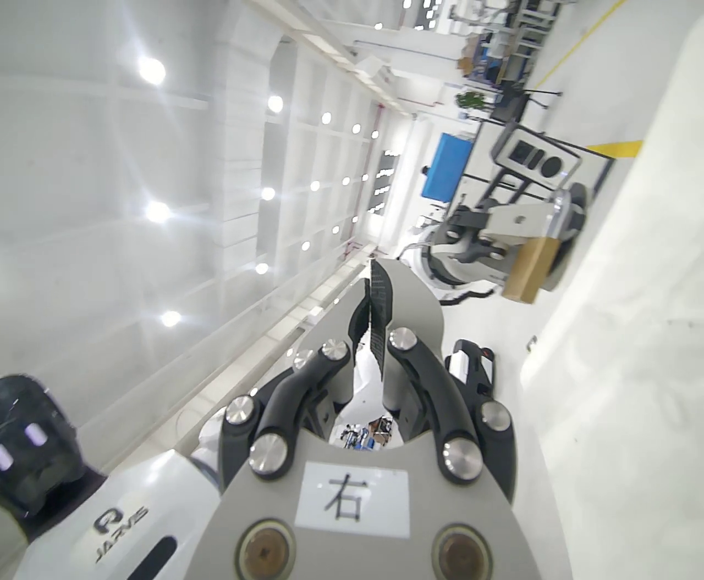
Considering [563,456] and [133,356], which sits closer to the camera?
[563,456]

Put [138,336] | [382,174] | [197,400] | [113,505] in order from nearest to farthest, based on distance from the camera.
[113,505]
[138,336]
[197,400]
[382,174]

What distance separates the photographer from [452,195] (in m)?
1.85

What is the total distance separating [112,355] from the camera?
3516 mm

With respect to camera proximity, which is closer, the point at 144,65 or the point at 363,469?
the point at 363,469

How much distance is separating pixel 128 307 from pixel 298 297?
386.1cm

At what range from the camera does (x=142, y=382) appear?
4.05m

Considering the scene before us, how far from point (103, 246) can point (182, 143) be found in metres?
1.65

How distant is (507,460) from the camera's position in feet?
0.20

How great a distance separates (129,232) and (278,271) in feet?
10.26

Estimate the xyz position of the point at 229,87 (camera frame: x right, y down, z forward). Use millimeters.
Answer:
(-1841, -2684, 3581)

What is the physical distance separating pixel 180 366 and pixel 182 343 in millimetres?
478

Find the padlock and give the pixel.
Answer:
(528,272)

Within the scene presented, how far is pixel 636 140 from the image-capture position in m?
1.39

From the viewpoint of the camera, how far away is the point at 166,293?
3943mm

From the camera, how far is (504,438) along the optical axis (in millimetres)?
64

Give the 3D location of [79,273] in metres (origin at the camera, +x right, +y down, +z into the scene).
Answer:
(-3.356, -0.014, 2.879)

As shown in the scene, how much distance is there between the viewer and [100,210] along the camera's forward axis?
9.364 ft
